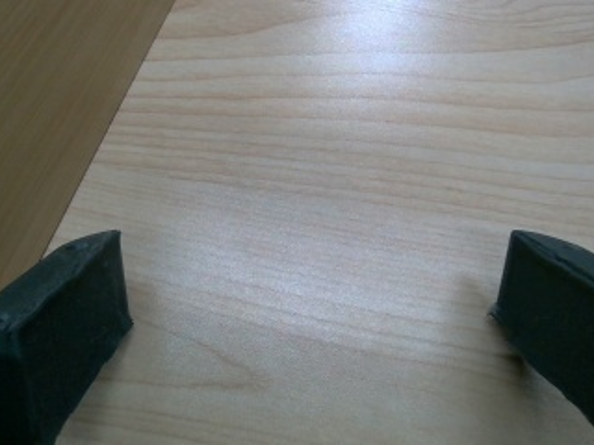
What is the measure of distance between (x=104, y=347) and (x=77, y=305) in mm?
14

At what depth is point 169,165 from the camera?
0.117 metres

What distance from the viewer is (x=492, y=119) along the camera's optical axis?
0.129 m

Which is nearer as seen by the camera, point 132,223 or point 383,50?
point 132,223

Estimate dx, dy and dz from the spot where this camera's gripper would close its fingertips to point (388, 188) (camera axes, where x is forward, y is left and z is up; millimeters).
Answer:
(3, -23, 16)

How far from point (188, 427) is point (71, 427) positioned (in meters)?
0.026

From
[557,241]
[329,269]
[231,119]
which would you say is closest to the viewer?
[557,241]

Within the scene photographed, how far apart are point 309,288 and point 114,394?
51 millimetres

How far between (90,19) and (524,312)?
0.414 ft

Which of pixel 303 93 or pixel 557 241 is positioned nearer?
pixel 557 241

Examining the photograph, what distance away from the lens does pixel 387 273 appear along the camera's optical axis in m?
0.104

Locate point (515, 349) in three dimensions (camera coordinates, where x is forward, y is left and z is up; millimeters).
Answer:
(95, -50, -29)

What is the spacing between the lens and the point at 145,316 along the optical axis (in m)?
0.097

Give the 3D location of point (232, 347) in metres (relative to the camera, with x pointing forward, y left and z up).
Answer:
(0.094, 0.015, -0.029)

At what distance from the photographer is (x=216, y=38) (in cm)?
14.3

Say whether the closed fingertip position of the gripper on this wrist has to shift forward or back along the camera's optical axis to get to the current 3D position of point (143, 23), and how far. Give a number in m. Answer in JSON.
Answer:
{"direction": "forward", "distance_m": 0.020}

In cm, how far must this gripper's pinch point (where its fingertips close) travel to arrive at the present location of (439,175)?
4.3

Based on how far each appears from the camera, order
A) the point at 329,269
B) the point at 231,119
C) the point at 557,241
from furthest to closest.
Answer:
the point at 231,119 → the point at 329,269 → the point at 557,241

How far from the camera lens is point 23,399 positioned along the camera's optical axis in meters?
0.054

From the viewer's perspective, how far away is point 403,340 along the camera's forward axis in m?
0.096

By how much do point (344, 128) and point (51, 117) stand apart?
81 mm

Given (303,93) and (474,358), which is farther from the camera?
(303,93)

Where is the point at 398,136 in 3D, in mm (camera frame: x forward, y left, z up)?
(124, -31, 26)

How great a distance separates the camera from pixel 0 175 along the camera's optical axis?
86 millimetres

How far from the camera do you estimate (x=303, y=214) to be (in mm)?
111

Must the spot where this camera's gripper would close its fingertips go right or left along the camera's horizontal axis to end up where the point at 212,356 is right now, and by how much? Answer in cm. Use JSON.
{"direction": "left", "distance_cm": 2.3}

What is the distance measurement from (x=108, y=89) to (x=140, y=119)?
0.040ft
